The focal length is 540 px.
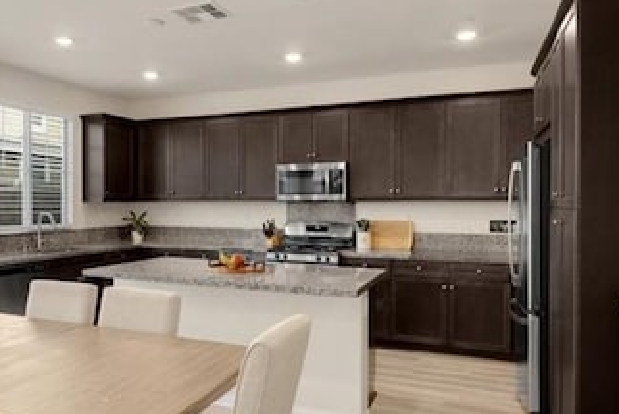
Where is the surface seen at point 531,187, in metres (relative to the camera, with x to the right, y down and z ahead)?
(1.24, -0.11, 3.48)

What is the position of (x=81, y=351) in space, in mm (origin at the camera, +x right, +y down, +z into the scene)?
(-913, 580, 2021)

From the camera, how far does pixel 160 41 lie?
4235 mm

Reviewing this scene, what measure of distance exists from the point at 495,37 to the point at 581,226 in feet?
8.21

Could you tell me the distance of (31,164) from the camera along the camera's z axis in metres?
5.09

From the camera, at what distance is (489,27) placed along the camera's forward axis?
172 inches

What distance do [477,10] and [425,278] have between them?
2.26m

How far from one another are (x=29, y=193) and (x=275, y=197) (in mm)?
2567

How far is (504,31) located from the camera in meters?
4.50

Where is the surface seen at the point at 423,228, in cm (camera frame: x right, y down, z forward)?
(108, 22, 576)

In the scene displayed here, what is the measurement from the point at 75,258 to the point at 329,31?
2986 mm

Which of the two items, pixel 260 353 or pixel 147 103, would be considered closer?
pixel 260 353

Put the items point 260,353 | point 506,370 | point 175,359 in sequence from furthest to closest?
1. point 506,370
2. point 175,359
3. point 260,353

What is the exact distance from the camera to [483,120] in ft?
17.6

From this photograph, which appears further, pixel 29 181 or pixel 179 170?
pixel 179 170

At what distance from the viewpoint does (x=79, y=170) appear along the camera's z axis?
18.7ft

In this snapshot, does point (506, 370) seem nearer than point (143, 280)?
No

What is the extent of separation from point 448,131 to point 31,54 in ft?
12.7

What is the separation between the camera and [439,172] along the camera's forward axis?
5.45 metres

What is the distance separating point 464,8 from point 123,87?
11.9 feet

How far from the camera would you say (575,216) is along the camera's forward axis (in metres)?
2.62

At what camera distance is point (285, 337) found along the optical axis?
5.11 ft

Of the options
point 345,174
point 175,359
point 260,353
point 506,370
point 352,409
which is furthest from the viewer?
point 345,174
